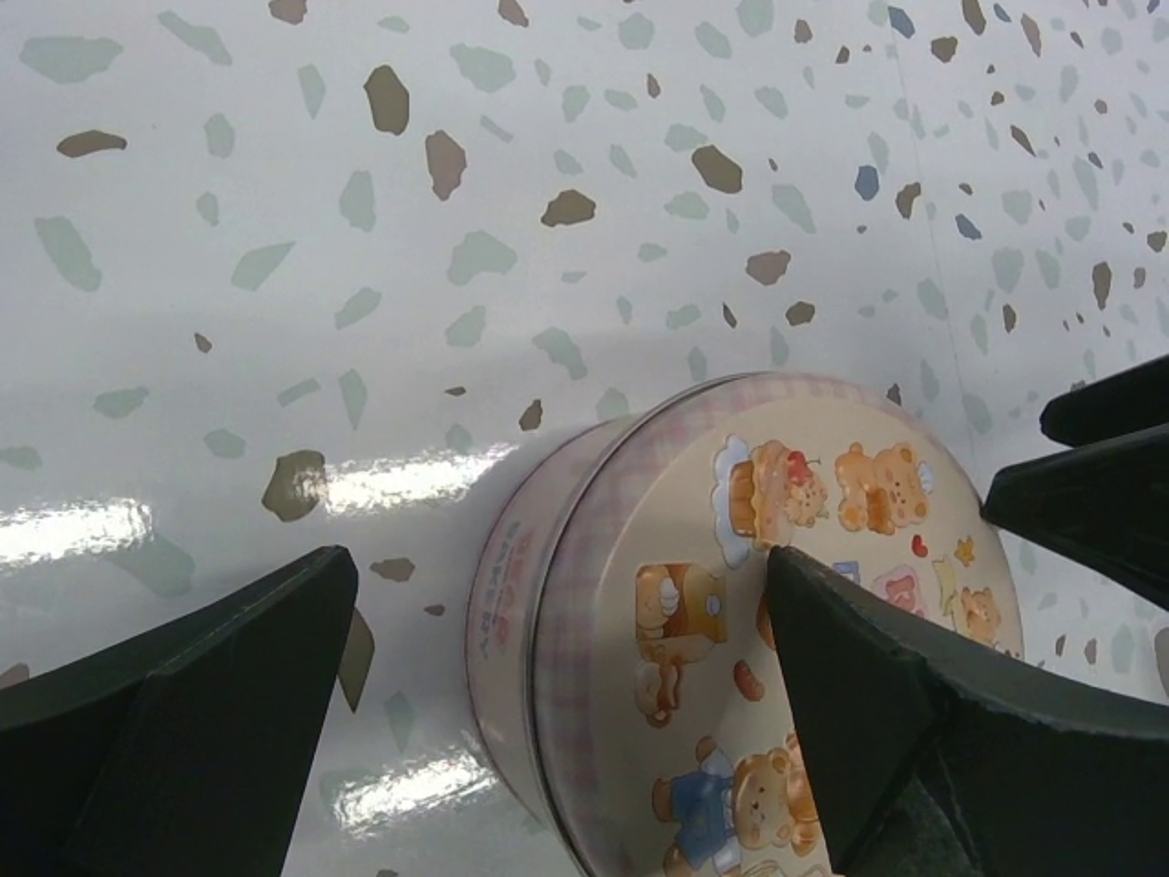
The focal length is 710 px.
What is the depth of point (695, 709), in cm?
14.0
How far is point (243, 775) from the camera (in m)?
0.100
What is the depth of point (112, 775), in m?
0.072
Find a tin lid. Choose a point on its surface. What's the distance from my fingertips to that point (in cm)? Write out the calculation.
Where the fingertips would meet: at (556, 562), depth ≈ 14.8 cm
Tin lid: at (671, 759), depth ≈ 13.6 cm
Ahead = object depth - fingertip depth = 13.6 - 14.8 = -1.2 cm
Right of the fingertips ≈ 2.3 cm
Down from the fingertips ≈ 3.6 cm
Total distance = sqrt(ahead^2 + right^2 + down^2) = sqrt((-1.2)^2 + 2.3^2 + 3.6^2) = 4.4 cm
